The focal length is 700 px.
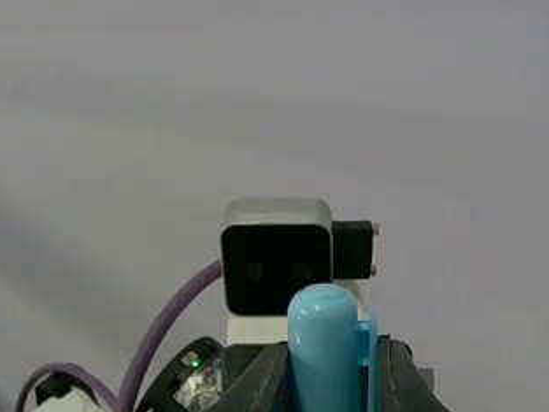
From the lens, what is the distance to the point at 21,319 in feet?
2.562

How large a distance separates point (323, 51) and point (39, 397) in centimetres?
39.7

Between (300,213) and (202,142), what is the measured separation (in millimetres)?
465

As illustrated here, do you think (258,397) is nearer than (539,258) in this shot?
Yes

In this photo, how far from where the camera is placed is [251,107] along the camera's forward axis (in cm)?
69.9

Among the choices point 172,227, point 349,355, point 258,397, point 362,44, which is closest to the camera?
point 258,397

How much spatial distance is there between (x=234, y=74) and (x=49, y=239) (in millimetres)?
262

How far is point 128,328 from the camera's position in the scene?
0.764m

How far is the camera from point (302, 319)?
0.426 ft

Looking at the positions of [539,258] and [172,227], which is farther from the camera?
[172,227]

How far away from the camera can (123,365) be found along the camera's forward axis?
2.515 feet

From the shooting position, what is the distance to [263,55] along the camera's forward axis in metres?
0.688

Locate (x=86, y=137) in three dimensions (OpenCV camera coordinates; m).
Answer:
(-0.185, -0.067, 0.729)

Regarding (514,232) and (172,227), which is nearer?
(514,232)

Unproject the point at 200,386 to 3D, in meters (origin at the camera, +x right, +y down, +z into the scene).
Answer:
(-0.033, 0.083, 0.317)

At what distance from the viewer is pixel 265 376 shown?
0.397ft

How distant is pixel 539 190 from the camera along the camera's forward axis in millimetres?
670

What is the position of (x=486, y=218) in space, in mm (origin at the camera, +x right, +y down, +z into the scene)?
(214, 12, 683)

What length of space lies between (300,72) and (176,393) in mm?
431

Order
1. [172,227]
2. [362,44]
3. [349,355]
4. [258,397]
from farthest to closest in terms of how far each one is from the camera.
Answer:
[172,227], [362,44], [349,355], [258,397]

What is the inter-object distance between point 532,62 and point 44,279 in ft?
1.797

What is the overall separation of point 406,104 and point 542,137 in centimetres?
13.8

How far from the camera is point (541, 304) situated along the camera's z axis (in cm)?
69.0
